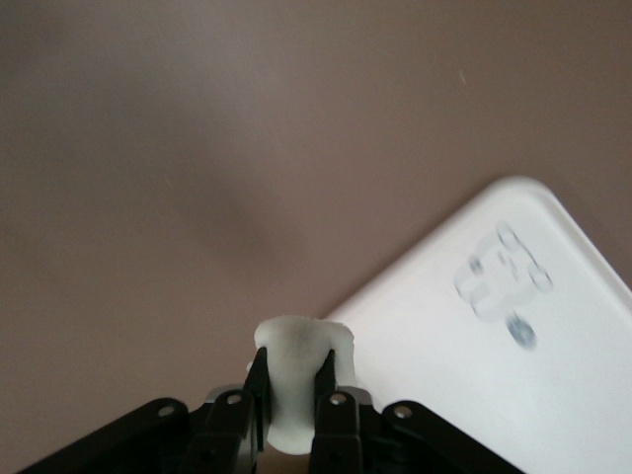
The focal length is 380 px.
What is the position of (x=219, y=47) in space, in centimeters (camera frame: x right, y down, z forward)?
(-7.7, -14.9, 29.4)

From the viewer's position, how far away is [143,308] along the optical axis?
0.300 m

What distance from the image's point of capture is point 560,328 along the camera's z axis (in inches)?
11.49

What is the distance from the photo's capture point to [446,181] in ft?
0.963

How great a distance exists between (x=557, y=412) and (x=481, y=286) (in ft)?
0.377

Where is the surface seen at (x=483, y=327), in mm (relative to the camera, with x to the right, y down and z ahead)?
(126, 66, 293)

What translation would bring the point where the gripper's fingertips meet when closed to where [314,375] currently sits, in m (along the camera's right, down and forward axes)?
(0.009, -0.013, -0.024)

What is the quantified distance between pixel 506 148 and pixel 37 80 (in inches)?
14.51

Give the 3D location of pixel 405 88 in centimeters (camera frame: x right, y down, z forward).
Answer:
(6.6, -11.7, 29.3)

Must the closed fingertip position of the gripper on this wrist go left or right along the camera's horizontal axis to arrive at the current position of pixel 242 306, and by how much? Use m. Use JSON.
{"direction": "left", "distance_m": 0.049}

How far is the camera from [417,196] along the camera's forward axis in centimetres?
29.4

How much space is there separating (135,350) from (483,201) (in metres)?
0.294

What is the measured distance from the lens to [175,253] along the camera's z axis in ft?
0.979

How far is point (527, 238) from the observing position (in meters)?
0.290

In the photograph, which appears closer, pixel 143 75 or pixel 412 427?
pixel 412 427

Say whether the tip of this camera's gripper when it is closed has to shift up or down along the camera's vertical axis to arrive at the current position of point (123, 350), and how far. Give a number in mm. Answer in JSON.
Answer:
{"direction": "down", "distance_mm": 24}

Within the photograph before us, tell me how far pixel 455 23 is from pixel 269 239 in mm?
219

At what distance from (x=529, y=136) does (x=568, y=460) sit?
25.3 centimetres

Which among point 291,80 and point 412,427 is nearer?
point 412,427

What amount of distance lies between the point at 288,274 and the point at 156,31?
0.704 feet

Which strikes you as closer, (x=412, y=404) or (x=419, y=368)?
(x=412, y=404)

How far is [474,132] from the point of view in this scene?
11.52 inches

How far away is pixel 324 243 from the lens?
29.6 centimetres

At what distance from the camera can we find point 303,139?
295mm

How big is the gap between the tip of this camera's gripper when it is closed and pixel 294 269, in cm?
13.9
